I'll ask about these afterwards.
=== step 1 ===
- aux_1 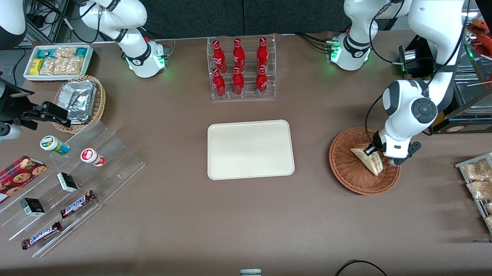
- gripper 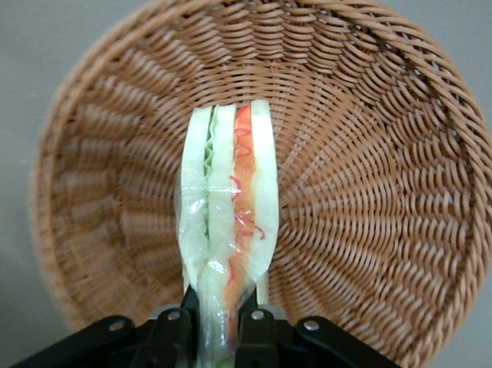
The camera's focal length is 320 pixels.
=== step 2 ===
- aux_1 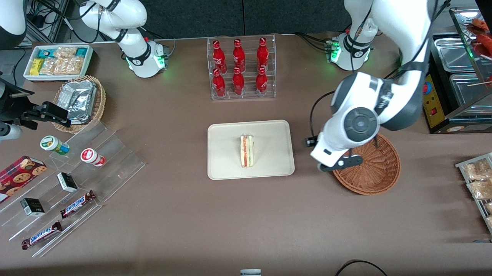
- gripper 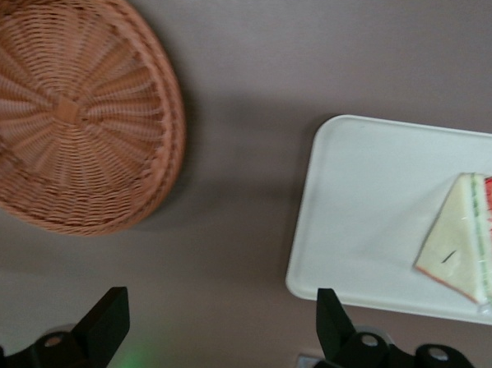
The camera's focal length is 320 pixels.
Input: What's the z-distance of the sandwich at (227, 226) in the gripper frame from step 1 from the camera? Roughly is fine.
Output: The camera is separated from the sandwich at (227, 226) in the gripper frame from step 1 by 15cm.
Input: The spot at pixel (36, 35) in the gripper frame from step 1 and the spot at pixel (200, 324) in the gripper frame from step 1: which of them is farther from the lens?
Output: Seen from the camera, of the spot at pixel (36, 35) in the gripper frame from step 1 and the spot at pixel (200, 324) in the gripper frame from step 1 the further one is the spot at pixel (36, 35) in the gripper frame from step 1.
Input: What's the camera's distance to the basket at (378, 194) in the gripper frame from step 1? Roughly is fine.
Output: The basket at (378, 194) in the gripper frame from step 1 appears at a camera distance of 23cm.
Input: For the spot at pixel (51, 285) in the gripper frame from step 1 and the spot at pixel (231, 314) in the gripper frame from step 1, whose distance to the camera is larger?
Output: For the spot at pixel (51, 285) in the gripper frame from step 1 versus the spot at pixel (231, 314) in the gripper frame from step 1, the deeper object is the spot at pixel (51, 285) in the gripper frame from step 1.
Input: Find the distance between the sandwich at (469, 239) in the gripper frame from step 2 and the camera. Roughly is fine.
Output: Seen from the camera, the sandwich at (469, 239) in the gripper frame from step 2 lies at a depth of 35cm.
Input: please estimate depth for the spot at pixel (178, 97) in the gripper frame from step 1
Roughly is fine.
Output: The camera depth at the spot at pixel (178, 97) in the gripper frame from step 1 is 23cm.
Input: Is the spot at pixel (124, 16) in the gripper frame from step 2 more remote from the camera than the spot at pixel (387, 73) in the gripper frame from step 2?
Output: no
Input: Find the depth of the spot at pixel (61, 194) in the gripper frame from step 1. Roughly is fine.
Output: The camera sees the spot at pixel (61, 194) in the gripper frame from step 1 at a depth of 21cm.
